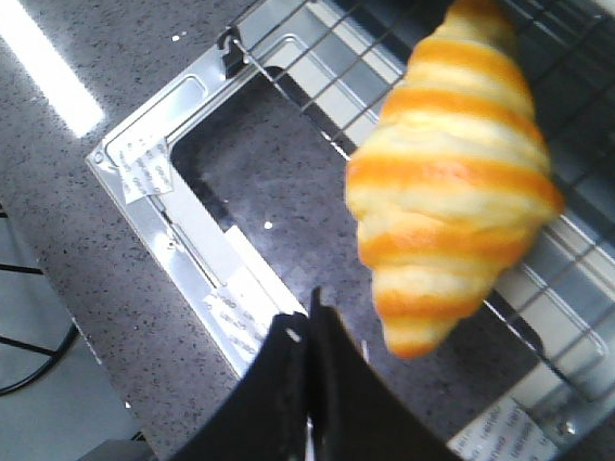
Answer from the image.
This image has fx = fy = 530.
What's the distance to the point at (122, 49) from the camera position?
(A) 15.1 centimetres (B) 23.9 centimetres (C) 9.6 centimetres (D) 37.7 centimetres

(D) 37.7 centimetres

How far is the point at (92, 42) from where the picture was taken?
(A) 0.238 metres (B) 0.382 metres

(B) 0.382 metres

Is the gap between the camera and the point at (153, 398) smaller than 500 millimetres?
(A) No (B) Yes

(B) Yes

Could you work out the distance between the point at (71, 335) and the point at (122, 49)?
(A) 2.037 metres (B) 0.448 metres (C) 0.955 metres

(C) 0.955 metres

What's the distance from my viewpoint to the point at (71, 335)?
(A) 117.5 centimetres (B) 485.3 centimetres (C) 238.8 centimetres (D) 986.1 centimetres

(A) 117.5 centimetres

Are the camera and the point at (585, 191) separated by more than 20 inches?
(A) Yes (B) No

(B) No

